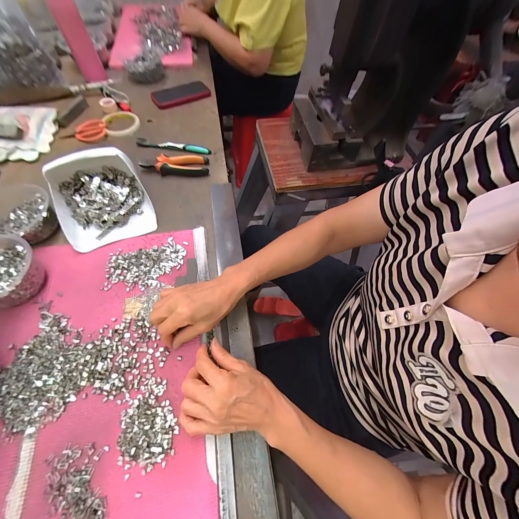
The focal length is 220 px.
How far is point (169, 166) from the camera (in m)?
0.507
